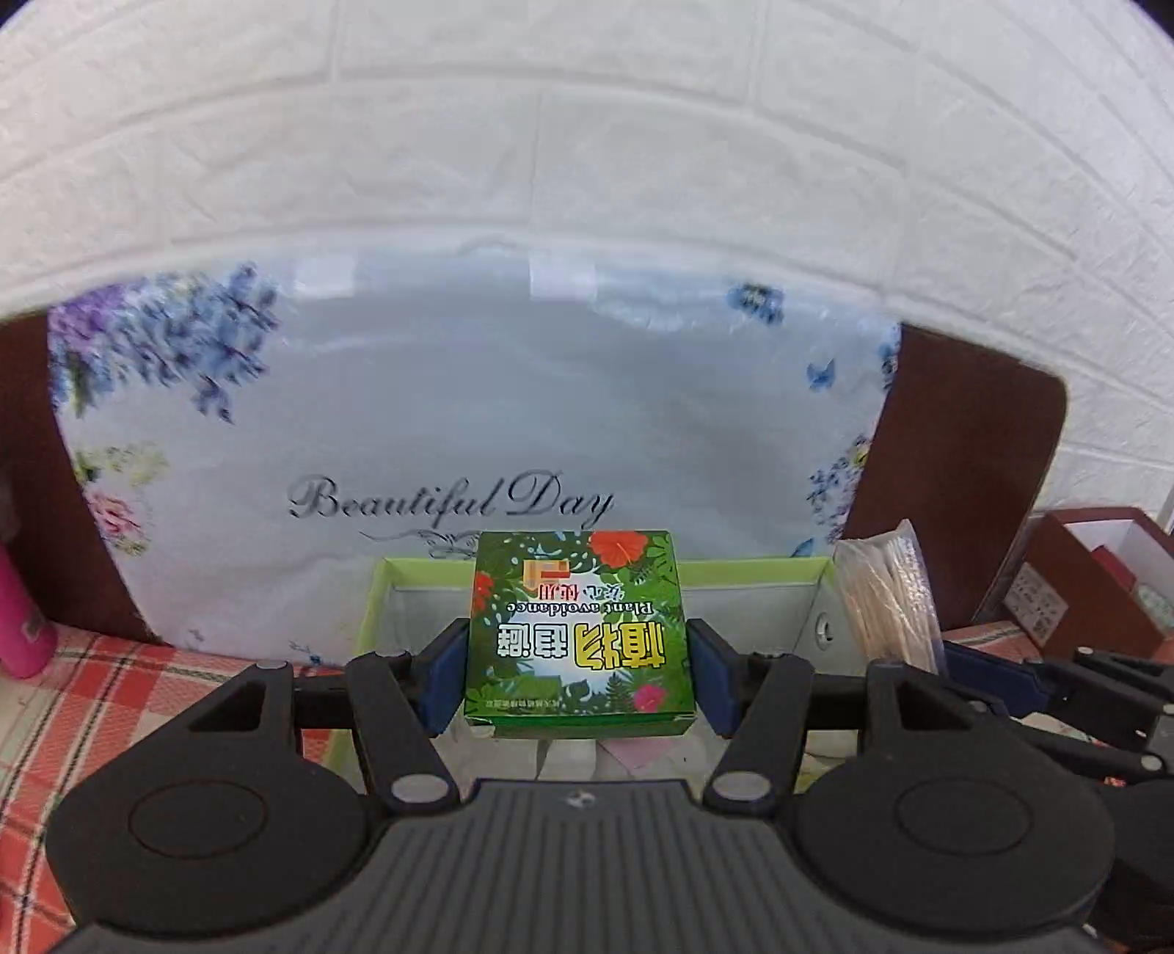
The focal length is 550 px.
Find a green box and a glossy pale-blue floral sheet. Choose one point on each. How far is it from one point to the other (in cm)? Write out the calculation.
Green box: at (577, 630), depth ≈ 13.7 cm
Glossy pale-blue floral sheet: at (275, 425), depth ≈ 23.7 cm
Offset in the image plane ≈ 16.4 cm
Depth offset = 23.7 - 13.7 = 10.0 cm
Straight-line distance = √(offset in the image plane² + depth offset²) = √(16.4² + 10.0²) = 19.2 cm
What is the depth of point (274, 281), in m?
0.20
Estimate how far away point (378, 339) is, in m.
0.23
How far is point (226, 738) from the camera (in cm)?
6.3
